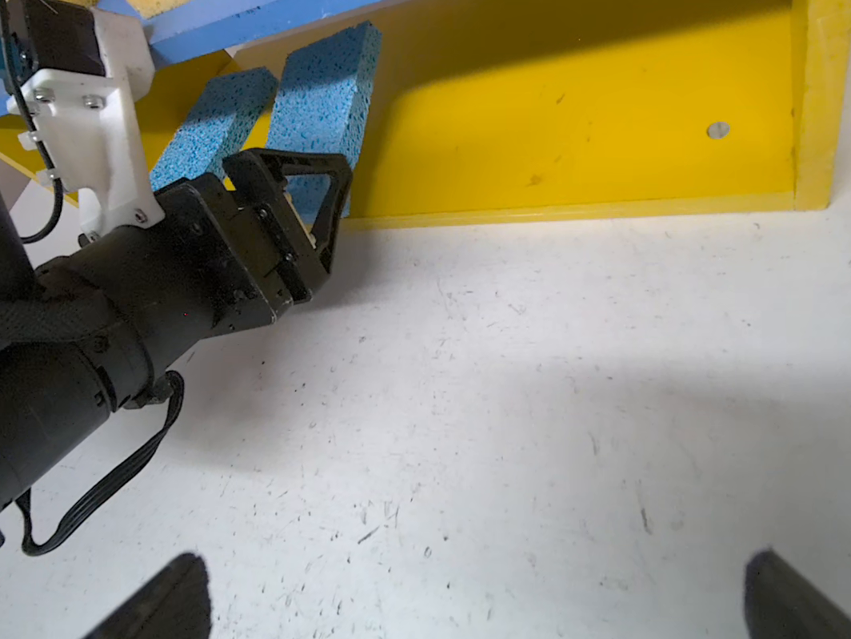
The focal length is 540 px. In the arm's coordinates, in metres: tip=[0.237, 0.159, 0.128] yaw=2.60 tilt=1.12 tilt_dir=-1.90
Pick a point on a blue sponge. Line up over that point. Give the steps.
Blue sponge: at (236, 96)
Spot straight below the gripper: (620, 632)
Gap right in the image ~ -0.259 m
Gap up in the image ~ 0.354 m
Image right, in the arm's axes = (cos(yaw), sin(yaw)) = (cos(2.60), sin(2.60)) = (-0.857, 0.516)
Image up, in the arm's axes = (-sin(yaw), cos(yaw)) = (-0.516, -0.857)
Move = gap right * image right + gap up * image up = -0.259 * (-0.857, 0.516) + 0.354 * (-0.516, -0.857) = (0.039, -0.437) m
Target = tip + move = (0.237, 0.159) + (0.039, -0.437) = (0.276, -0.278) m
Distance to move = sqrt(0.039**2 + (-0.437)**2) = 0.439 m
Already lined up (within 0.02 m)? 0.439 >= 0.02, so no
